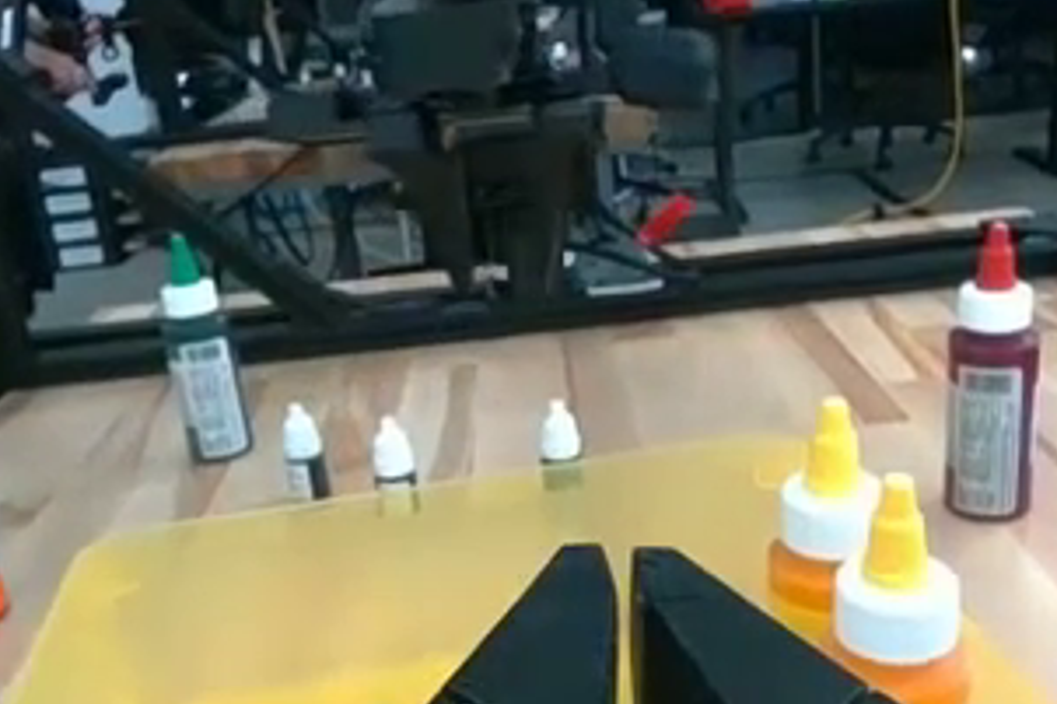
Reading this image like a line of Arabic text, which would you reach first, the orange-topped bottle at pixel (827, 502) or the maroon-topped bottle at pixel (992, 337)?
The maroon-topped bottle
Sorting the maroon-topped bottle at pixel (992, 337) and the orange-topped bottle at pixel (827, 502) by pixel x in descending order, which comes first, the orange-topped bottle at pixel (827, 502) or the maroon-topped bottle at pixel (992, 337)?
The maroon-topped bottle
